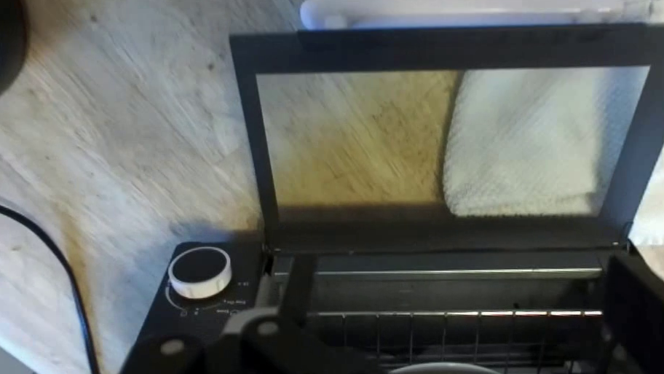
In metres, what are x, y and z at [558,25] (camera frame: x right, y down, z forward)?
(0.129, -0.092, 0.299)

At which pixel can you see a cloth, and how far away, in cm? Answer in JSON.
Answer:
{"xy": [526, 142], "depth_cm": 37.6}

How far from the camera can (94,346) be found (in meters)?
0.51

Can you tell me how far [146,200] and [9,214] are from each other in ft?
0.36

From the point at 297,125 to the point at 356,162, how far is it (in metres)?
0.05

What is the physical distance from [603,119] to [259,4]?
24.9 centimetres

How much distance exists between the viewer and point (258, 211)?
433 mm

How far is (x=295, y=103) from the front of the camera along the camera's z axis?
390mm

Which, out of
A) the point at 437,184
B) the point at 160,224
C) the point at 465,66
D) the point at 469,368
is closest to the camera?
the point at 465,66

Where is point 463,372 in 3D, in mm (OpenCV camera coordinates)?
(92, 129, 364)

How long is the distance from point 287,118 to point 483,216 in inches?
6.47

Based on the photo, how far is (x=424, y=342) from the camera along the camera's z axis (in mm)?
446

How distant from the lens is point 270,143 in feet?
1.19

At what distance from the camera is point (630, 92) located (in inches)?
14.14

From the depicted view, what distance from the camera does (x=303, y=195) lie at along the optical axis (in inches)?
16.63

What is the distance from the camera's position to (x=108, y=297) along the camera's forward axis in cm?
47.9

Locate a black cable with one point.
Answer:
(49,244)

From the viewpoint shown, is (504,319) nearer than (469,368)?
No

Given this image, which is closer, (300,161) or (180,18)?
(180,18)
